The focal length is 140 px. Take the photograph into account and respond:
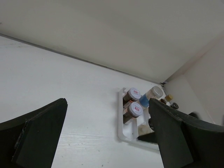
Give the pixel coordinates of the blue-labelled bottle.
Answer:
[148,97]

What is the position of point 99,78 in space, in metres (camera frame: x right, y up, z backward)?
(-0.067, 0.038, -0.706)

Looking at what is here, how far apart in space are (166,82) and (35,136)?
1111 mm

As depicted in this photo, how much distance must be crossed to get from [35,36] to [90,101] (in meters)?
0.37

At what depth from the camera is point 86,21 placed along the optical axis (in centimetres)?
57.9

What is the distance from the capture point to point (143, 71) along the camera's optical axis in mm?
918

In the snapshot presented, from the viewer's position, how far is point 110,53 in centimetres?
74.2

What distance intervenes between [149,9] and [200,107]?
65.9 centimetres

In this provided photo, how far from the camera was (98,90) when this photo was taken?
652 mm

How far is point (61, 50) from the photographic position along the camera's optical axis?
666 millimetres

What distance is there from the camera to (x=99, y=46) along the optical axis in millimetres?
694

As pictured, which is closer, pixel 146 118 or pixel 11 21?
pixel 11 21

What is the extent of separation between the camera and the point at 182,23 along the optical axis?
673 millimetres

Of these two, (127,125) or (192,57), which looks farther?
(192,57)

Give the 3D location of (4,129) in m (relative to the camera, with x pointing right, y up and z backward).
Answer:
(-0.052, -0.021, -0.065)

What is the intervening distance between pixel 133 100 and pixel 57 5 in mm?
488

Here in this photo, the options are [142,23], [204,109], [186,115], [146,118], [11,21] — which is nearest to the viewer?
[186,115]

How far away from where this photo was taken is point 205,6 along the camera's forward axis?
0.63m
